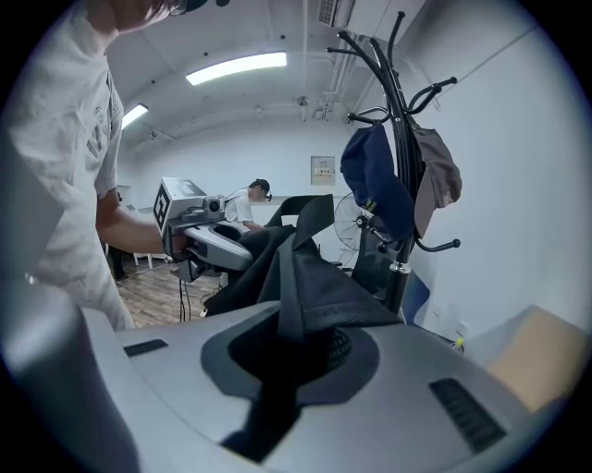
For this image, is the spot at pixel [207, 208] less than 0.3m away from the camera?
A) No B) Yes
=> B
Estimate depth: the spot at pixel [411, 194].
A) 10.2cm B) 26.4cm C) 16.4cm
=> B
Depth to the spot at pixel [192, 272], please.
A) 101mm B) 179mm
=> B
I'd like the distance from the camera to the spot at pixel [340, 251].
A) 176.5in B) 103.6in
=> B
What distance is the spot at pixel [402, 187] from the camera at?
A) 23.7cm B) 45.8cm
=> A
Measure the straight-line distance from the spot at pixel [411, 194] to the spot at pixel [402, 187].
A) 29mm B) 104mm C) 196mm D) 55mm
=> D
